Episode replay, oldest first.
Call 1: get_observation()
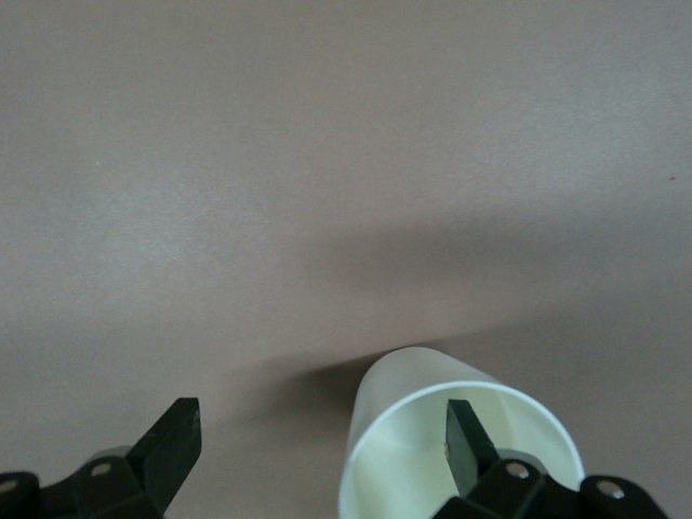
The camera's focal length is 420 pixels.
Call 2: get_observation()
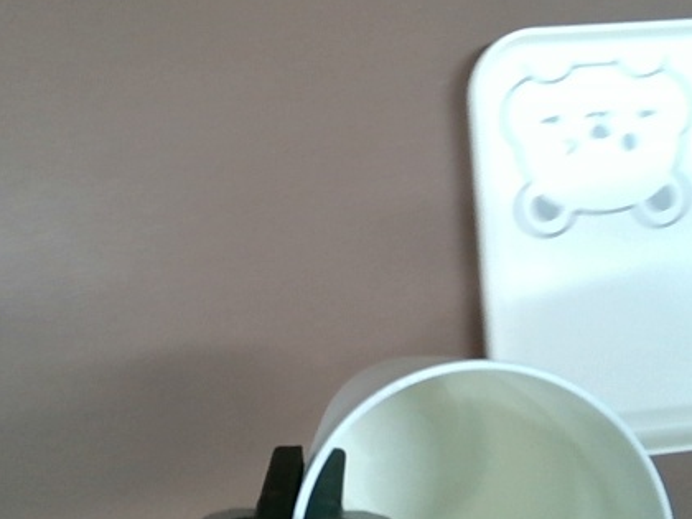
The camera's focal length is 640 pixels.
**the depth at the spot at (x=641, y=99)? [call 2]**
0.330m

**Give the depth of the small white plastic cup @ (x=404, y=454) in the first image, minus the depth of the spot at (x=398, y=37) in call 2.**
-0.112m

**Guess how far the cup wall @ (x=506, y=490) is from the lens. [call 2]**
0.199m

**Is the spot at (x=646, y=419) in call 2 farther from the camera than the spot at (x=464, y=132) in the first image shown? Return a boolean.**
True

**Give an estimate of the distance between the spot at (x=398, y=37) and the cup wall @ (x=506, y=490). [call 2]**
0.224m

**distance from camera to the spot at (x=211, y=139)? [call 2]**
0.318m

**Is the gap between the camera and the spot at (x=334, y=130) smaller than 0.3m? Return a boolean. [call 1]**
True

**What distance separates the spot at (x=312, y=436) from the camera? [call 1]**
0.211m

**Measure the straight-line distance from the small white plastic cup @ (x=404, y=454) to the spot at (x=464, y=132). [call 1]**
0.163m

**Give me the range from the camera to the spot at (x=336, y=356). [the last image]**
0.327m

